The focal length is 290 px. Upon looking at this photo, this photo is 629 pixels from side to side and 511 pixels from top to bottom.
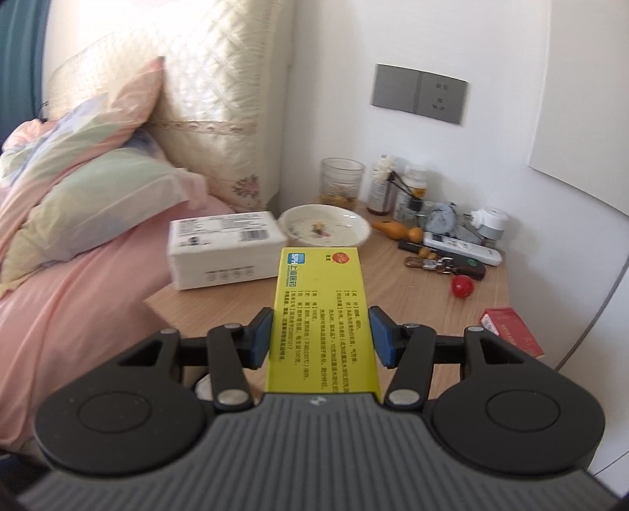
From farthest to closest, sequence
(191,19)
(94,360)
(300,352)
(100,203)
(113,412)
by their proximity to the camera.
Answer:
(191,19), (100,203), (94,360), (300,352), (113,412)

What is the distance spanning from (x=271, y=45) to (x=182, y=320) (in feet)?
1.634

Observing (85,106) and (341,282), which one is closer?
(341,282)

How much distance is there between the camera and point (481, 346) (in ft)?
0.248

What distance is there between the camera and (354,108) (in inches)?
20.89

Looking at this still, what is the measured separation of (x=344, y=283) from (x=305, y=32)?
22.83 inches

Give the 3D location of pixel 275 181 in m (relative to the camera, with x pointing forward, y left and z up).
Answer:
(0.655, 0.100, 0.140)

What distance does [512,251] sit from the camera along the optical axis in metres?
0.494

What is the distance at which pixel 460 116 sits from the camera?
443 mm

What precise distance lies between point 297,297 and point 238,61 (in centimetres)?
50.8

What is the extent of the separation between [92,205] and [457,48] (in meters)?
0.655

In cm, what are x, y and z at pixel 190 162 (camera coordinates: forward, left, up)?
(58.4, 28.4, 17.8)

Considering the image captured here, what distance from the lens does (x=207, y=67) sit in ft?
1.579

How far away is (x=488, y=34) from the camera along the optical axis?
0.347 meters

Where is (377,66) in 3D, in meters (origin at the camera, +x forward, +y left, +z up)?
(0.470, -0.108, 0.331)

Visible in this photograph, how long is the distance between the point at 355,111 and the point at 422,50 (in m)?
0.184

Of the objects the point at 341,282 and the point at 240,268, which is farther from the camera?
the point at 240,268

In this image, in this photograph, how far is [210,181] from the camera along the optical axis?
588 mm

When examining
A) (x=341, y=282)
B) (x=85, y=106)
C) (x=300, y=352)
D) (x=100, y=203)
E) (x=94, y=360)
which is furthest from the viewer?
(x=85, y=106)

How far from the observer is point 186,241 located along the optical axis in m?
0.298

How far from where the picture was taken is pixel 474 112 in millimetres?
428

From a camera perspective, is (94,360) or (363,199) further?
(363,199)

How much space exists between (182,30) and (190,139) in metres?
0.273
